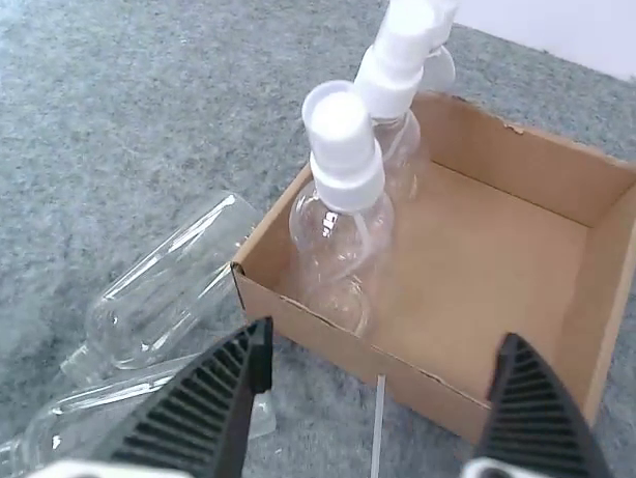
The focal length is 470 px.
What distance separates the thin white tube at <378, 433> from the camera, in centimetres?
Roughly 21.1cm from the viewpoint.
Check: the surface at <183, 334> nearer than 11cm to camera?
no
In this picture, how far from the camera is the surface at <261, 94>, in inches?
Approximately 13.3in.
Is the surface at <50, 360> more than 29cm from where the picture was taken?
no
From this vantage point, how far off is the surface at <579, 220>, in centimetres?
About 28.3cm from the camera.
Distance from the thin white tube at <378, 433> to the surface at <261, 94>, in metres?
Looks like 0.240m.
